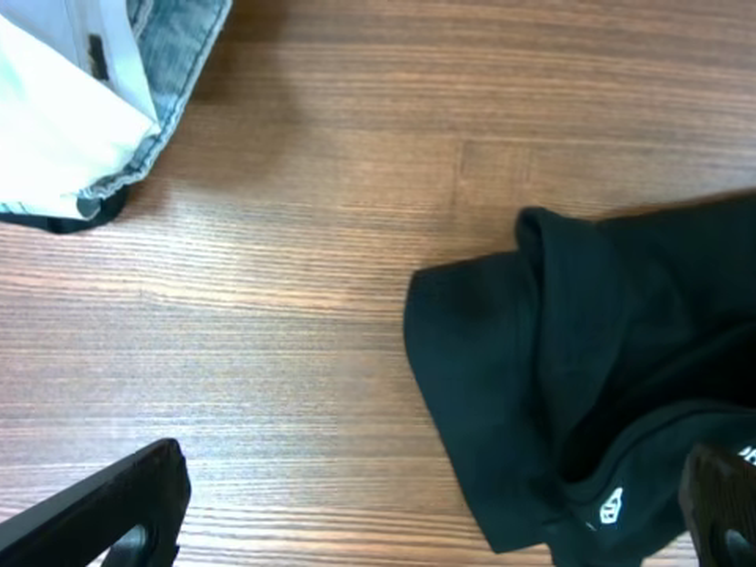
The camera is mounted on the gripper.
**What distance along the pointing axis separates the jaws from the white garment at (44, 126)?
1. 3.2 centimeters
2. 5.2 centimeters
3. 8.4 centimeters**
3

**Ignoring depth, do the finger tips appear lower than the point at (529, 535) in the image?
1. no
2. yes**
1

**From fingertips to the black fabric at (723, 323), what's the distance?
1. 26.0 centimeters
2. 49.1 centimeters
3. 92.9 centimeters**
1

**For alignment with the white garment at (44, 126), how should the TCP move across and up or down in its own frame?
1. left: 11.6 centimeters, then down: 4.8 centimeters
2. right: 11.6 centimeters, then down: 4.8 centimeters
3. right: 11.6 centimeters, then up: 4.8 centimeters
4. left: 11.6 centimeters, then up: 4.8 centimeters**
4

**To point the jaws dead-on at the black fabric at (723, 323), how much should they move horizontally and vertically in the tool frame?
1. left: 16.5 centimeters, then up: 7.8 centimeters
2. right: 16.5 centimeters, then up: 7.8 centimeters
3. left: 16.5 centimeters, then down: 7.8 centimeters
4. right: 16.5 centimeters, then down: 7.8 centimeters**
4

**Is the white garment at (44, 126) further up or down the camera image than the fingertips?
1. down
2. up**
2

